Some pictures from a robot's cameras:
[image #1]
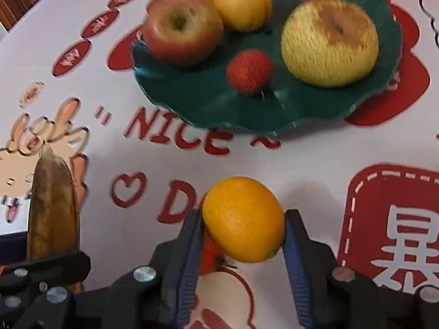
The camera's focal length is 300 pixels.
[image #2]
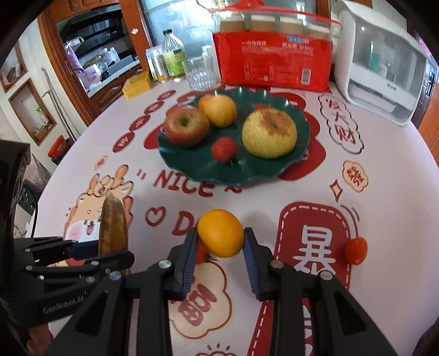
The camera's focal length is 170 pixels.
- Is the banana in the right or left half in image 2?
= left
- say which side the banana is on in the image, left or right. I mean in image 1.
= left
